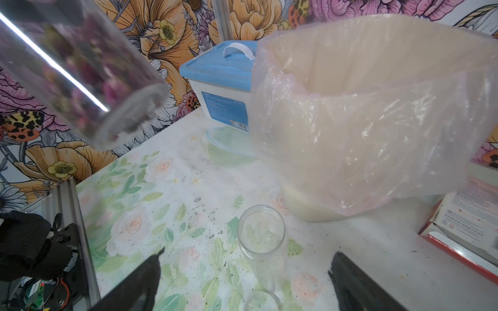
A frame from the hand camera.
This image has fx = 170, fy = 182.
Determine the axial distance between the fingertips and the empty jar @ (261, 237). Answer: 2.6 inches
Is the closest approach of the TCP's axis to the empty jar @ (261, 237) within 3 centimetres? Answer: no
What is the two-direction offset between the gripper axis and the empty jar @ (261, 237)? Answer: right by 0.7 inches / down by 2.2 inches
